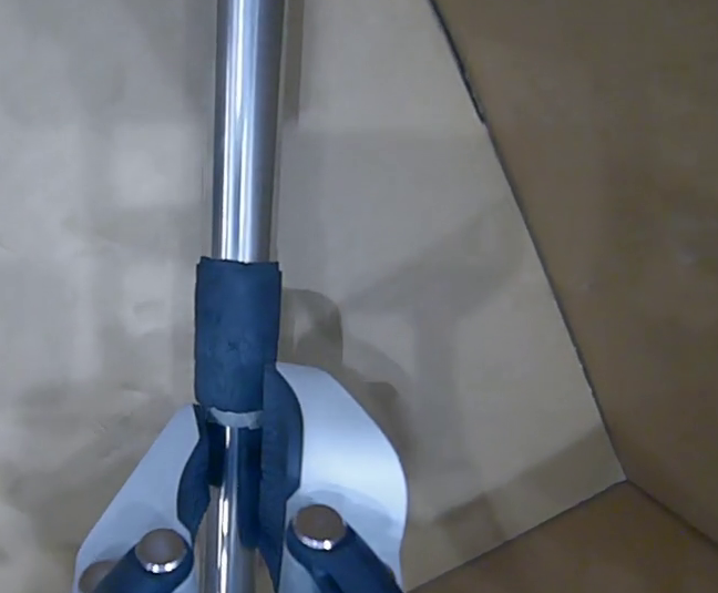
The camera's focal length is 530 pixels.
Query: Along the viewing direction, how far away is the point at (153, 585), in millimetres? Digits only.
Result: 69
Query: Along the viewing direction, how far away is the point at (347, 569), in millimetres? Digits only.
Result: 75
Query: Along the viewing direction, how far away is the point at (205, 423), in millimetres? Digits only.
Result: 109
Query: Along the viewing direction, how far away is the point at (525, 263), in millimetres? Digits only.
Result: 148
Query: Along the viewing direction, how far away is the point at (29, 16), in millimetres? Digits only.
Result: 107
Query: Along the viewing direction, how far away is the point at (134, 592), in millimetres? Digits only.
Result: 67
